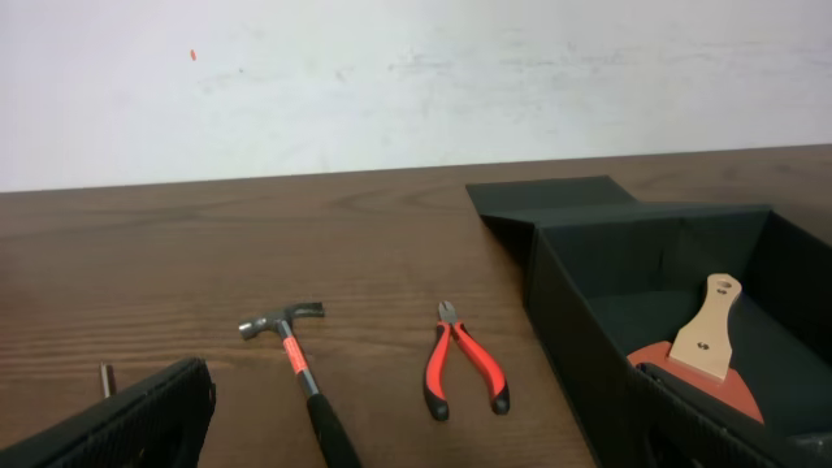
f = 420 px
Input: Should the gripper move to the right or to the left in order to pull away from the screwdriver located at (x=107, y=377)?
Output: Right
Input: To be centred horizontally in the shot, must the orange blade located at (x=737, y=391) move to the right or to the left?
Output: Left
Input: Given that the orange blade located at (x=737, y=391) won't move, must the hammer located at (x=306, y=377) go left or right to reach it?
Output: Right
